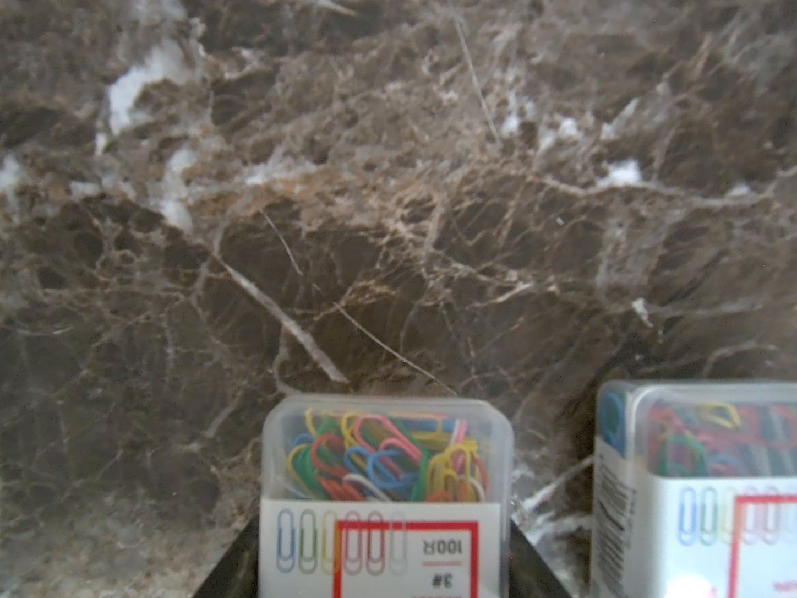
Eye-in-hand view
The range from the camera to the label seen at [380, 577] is 73 millimetres.
